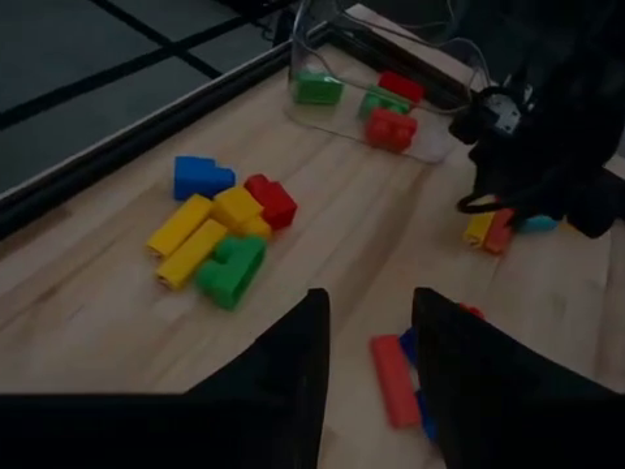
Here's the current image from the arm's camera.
For the red bar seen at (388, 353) and the long yellow block seen at (481, 223), which is closer to the gripper's fingertips?
red bar
With the red bar as the goal, is the required motion of the small yellow plastic brick seen at (176, 269) to the left or to the right in the image?
right
Assuming the red bar stays put, should the small yellow plastic brick seen at (176, 269) be carried down or up in the picture to reach it?
down
